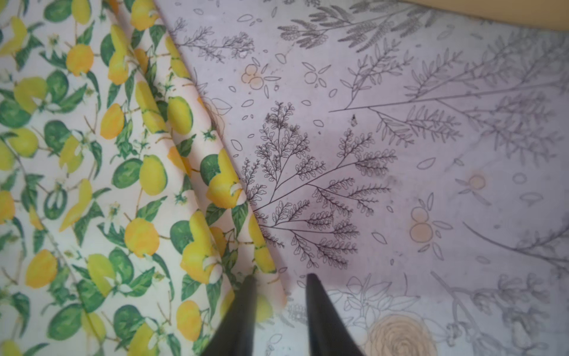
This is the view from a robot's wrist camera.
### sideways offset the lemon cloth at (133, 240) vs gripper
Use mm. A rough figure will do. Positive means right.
-93

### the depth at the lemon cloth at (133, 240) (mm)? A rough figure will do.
127

